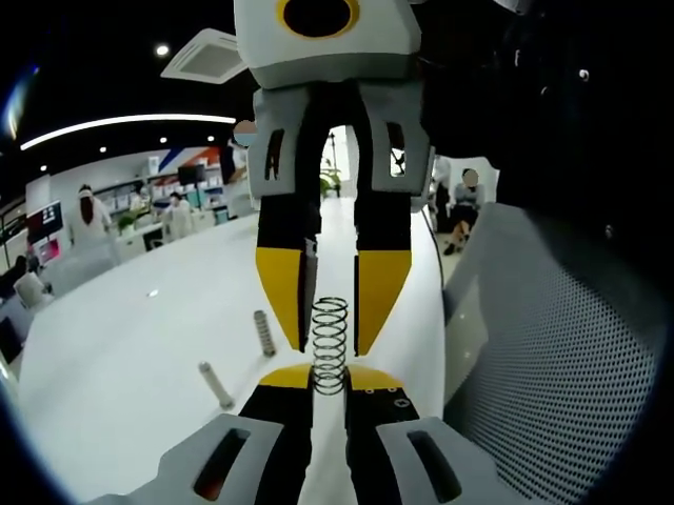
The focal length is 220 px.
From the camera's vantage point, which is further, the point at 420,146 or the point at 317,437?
the point at 317,437

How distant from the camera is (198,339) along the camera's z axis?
262 millimetres

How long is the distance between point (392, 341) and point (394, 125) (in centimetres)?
23.3

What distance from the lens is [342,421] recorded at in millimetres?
155

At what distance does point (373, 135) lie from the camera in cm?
8.4

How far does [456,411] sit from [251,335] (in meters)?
0.27

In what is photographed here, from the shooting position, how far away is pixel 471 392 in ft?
0.55

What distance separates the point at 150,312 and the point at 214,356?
0.24m

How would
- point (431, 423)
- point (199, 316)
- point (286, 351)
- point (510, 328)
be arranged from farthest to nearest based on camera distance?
1. point (199, 316)
2. point (286, 351)
3. point (510, 328)
4. point (431, 423)

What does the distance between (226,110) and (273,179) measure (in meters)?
4.84

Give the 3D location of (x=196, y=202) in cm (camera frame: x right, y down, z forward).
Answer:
(-268.4, -113.5, 361.3)

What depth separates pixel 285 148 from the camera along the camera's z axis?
8.8cm

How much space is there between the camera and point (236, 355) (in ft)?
0.78

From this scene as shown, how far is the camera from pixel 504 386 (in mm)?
128

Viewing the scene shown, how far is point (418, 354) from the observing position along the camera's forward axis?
0.23m

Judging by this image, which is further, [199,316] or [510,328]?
[199,316]

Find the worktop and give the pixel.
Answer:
(138, 348)

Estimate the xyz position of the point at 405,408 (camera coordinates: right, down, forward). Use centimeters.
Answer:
(2.5, 5.2, 6.3)
